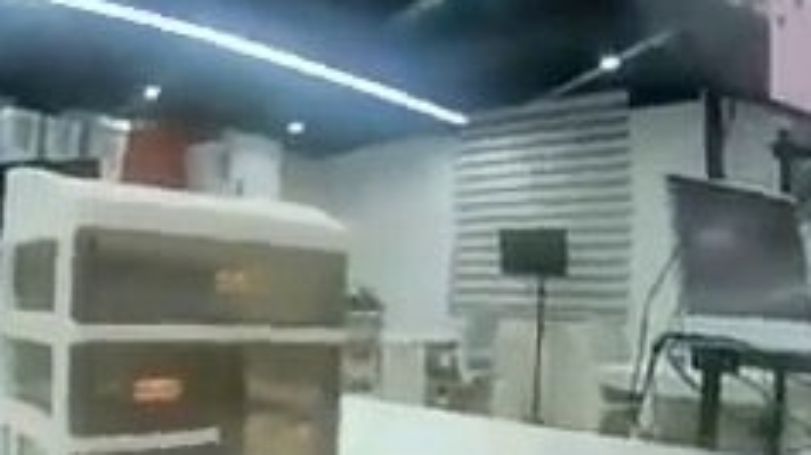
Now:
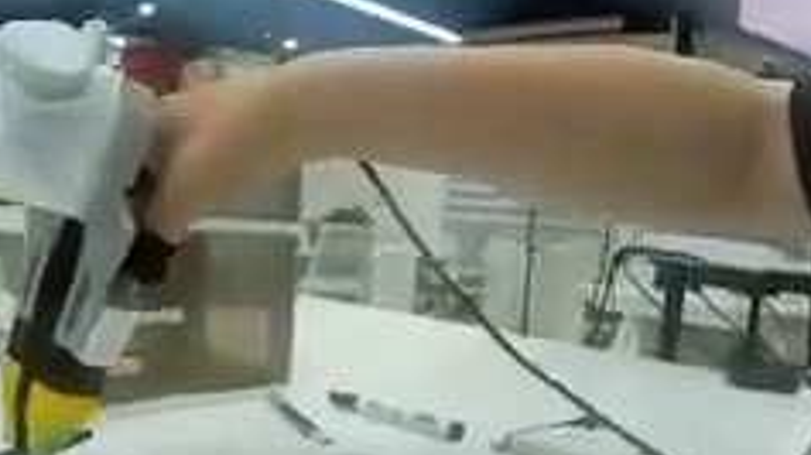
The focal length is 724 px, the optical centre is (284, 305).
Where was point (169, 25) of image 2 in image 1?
[174, 108]
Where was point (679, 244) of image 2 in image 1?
[720, 327]
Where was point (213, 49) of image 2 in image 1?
[219, 132]
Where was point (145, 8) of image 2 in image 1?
[151, 91]
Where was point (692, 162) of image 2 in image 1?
moved
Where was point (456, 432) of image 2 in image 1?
out of view
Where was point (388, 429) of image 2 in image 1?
out of view
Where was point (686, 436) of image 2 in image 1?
out of view
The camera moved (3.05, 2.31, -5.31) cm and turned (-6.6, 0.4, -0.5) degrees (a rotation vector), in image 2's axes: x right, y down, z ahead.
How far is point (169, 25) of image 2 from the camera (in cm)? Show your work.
In image 1: (174, 108)
Lens distortion: too large to triangulate
Depth by eye: about 543.8 cm
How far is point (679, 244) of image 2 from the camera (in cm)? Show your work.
In image 1: (720, 327)
Lens distortion: too large to triangulate
Depth by eye: about 94.6 cm
